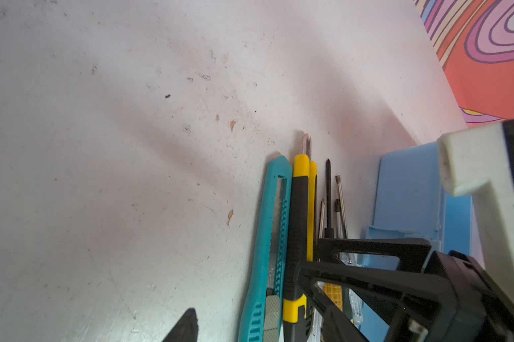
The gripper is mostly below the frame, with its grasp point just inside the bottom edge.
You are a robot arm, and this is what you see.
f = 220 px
(1) what's the side-to-side gap from the fingers to the yellow-and-black utility knife at <297, 240>
Solution: right by 32mm
(2) Advance the TCP 37mm along its approach direction: would it remain short of the yellow-and-black utility knife at <297, 240>? Reply YES or NO.
Solution: YES
(3) Is the robot's tool lined up with the teal utility knife at <262, 274>, allowing 20mm of error? Reply YES or NO.
Solution: NO
(4) How far forward is the teal utility knife at <262, 274>, measured from the fingertips along where the gripper points?
Solution: 61mm
